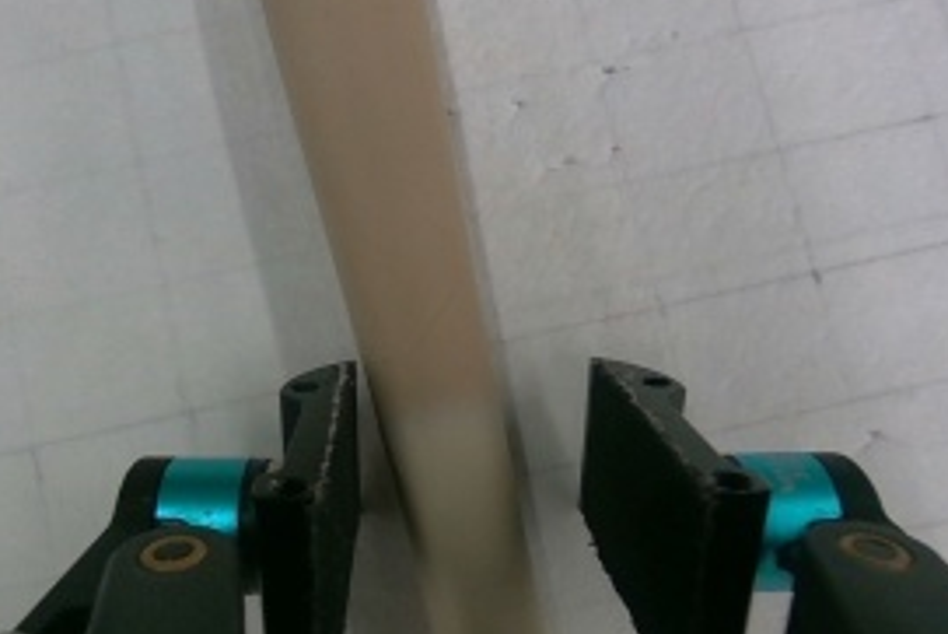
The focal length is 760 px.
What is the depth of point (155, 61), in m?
0.115
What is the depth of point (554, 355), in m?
0.109
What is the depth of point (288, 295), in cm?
11.1
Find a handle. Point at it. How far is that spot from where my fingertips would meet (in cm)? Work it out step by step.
Where the fingertips would meet: pixel (454, 439), depth ≈ 11.2 cm
Handle: pixel (390, 239), depth ≈ 8.9 cm
Ahead = object depth − fingertip depth = 8.9 − 11.2 = -2.3 cm
Right of the fingertips ≈ -0.9 cm
Down from the fingertips ≈ -2.5 cm
Straight-line distance = √(ahead² + right² + down²) = √((-2.3)² + (-0.9)² + (-2.5)²) = 3.5 cm
